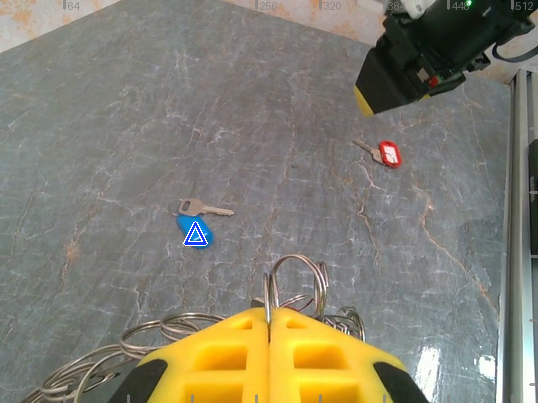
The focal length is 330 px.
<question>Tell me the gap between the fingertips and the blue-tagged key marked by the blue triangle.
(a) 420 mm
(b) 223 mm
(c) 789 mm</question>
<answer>(b)</answer>
